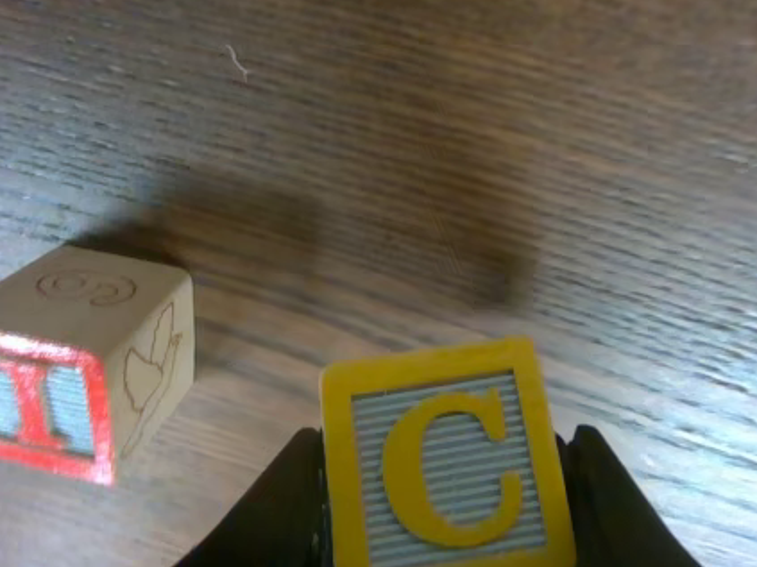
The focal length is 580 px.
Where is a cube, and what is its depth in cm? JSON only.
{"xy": [67, 349], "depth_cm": 9.3}
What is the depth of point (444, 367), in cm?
8.4
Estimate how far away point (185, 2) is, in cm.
9.6
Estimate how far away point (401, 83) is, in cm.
9.7
